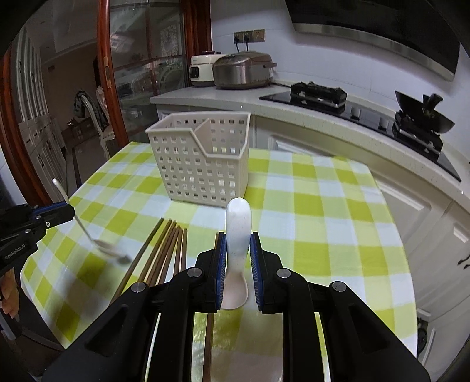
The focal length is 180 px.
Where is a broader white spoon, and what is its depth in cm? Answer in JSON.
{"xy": [238, 216], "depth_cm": 11.4}
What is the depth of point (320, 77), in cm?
79.7
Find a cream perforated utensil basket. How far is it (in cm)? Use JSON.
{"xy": [202, 159], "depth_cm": 25.6}
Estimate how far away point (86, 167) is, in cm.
207.9
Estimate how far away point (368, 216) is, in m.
0.29
